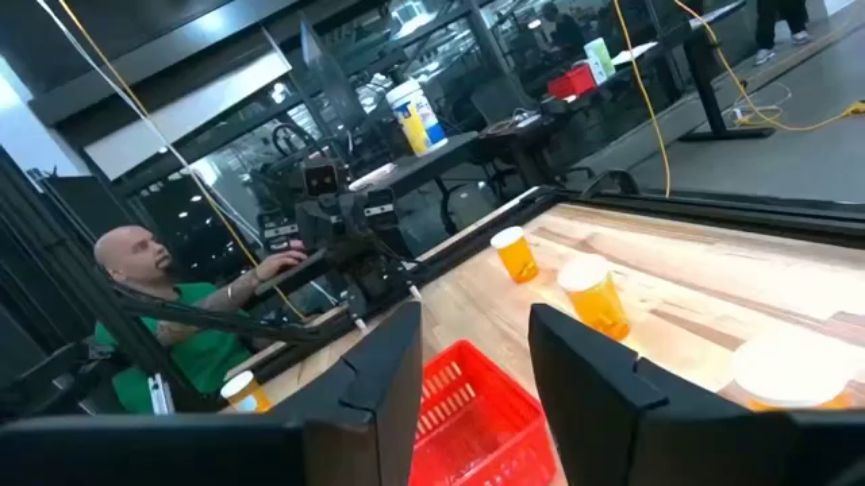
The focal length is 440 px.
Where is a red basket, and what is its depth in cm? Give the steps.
Pixel: (575, 83)
Opposite edges: (551, 94), (591, 74)
Apparent span = √((591 − 551)² + (94 − 74)²) = 45 px
Physical span ≈ 24.1 cm
Depth = focal length × physical span / apparent span = 440 × 24.1 / 45 = 235.6 cm
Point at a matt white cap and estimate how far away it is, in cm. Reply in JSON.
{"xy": [238, 382], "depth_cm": 60.4}
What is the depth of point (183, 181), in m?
3.06
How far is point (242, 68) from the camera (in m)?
3.04
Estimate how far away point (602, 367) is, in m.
0.07
